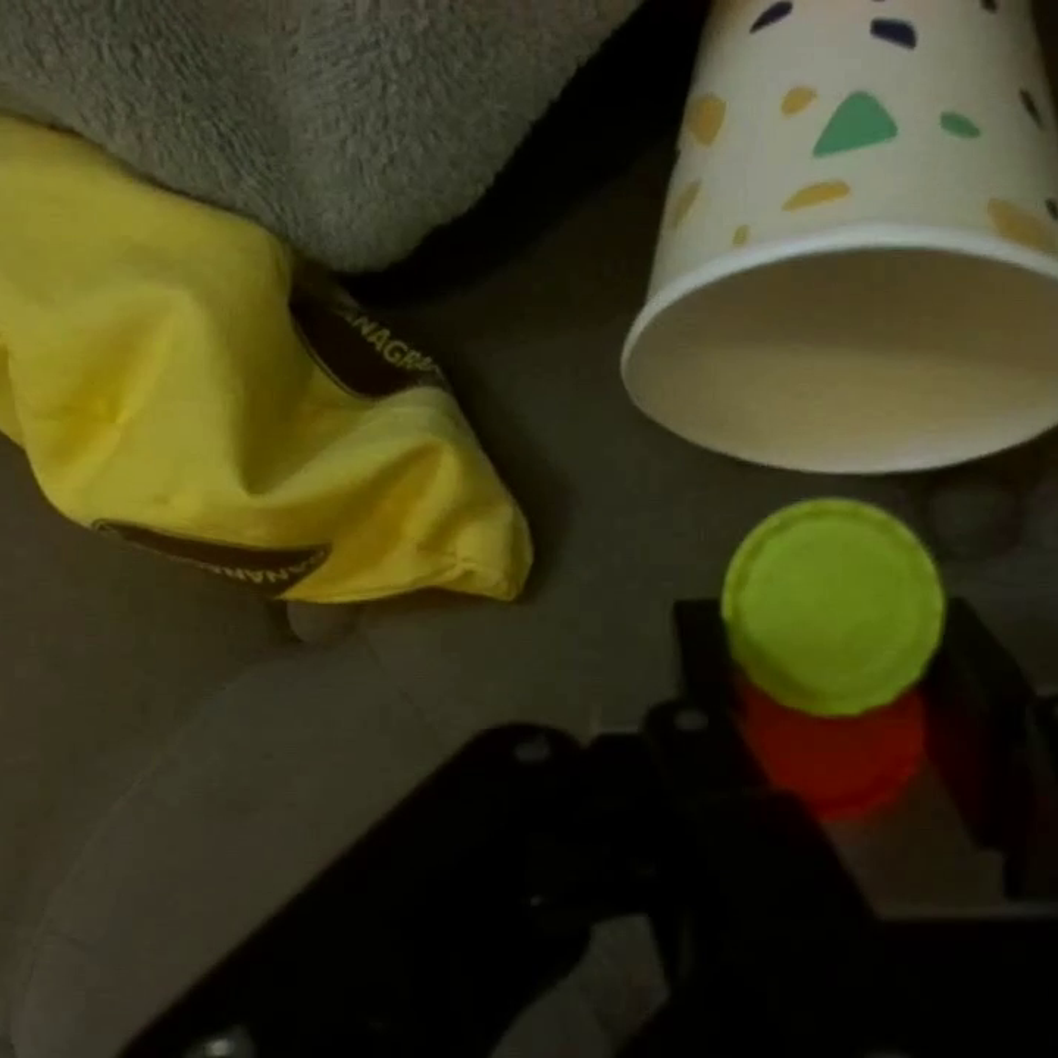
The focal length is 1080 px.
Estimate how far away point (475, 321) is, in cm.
28.1
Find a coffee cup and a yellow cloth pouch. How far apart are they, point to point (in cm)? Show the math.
Coffee cup: at (860, 163), depth ≈ 17.8 cm
Yellow cloth pouch: at (169, 338), depth ≈ 21.5 cm
Gap in the image plane ≈ 13.2 cm
Depth gap = 21.5 - 17.8 = 3.7 cm
Distance = √(gap in the image plane² + depth gap²) = √(13.2² + 3.7²) = 13.7 cm
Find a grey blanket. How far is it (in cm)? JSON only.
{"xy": [319, 87], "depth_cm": 20.8}
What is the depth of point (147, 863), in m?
0.250
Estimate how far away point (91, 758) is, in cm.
26.5
